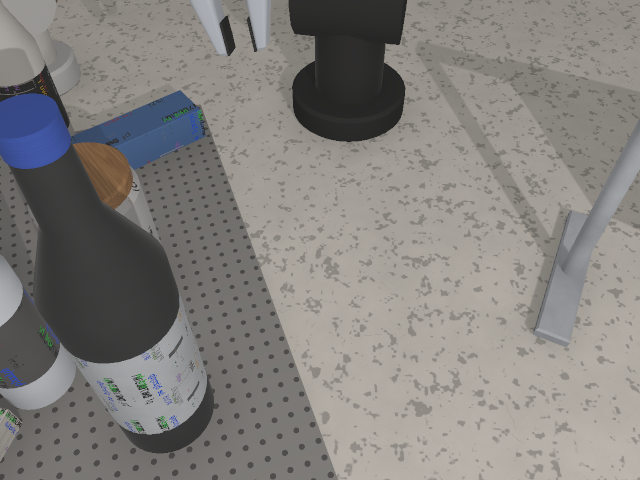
Relative to the camera, the bottle seen at (106, 287) sits at a depth of 30.2 cm.
The spot at (127, 423) sits 41.2 cm from the camera.
Between the bottle seen at (106, 287) and the spot at (551, 276), the distance is 41.4 cm.
